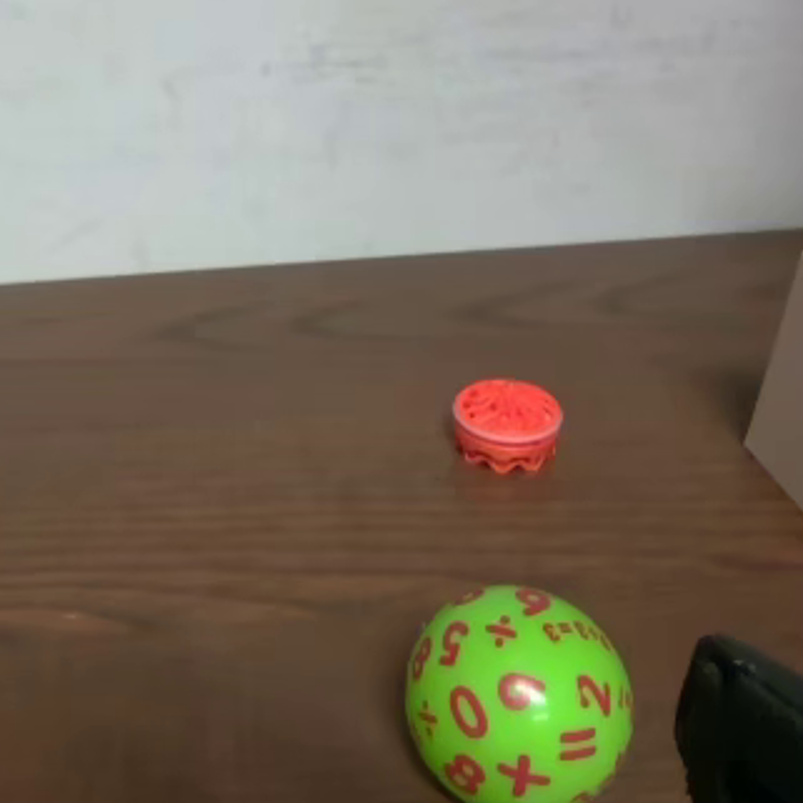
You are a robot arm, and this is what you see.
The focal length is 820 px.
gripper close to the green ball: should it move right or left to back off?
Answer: left
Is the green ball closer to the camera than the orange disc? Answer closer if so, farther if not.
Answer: closer
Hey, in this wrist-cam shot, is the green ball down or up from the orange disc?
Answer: down
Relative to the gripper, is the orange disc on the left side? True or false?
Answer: False.
